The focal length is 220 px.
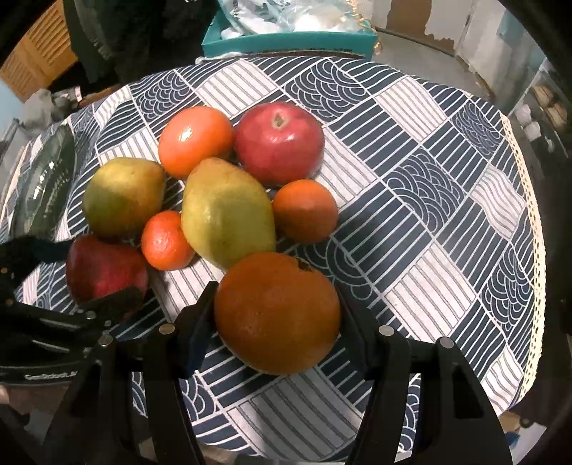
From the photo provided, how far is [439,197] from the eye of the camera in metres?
0.166

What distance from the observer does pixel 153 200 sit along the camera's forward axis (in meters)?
0.153

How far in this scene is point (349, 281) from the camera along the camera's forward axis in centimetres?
15.7

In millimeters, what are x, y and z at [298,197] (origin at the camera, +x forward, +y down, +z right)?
(140, -22, 14)

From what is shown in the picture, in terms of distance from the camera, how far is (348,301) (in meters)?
0.093

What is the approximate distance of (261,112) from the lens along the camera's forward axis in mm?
145

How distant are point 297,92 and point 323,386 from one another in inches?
10.73

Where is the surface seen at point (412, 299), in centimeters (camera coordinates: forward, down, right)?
(14.5, 5.4, 10.7)

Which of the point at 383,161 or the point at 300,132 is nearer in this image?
the point at 300,132

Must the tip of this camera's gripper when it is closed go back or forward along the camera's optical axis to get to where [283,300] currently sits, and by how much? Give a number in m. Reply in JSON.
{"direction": "back", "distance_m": 0.047}

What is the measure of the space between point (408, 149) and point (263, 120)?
0.148 metres

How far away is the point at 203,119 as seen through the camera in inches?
5.60

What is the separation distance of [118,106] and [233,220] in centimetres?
29.2

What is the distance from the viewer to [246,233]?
0.124m

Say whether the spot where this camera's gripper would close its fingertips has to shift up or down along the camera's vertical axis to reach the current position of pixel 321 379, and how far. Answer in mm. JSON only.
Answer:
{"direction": "down", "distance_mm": 67}

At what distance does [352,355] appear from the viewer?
0.074m

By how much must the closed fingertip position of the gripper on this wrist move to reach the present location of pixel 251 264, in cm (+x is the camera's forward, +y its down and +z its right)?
(-3.1, -2.2, -1.2)

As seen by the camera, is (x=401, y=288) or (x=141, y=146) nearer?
(x=401, y=288)

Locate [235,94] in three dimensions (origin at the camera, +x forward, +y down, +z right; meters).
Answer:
(0.213, -0.156, -0.047)

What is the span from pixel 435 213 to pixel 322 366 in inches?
6.33

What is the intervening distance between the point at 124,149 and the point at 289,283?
0.248 meters

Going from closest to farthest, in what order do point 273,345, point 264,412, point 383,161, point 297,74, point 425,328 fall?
point 273,345, point 264,412, point 425,328, point 383,161, point 297,74

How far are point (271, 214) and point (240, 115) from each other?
0.138 metres

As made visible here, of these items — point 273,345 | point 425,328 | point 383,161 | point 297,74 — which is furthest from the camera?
point 297,74

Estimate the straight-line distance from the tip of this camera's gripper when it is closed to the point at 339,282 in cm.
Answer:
5.4

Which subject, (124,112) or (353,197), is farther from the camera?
(124,112)

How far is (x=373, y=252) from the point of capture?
0.162 meters
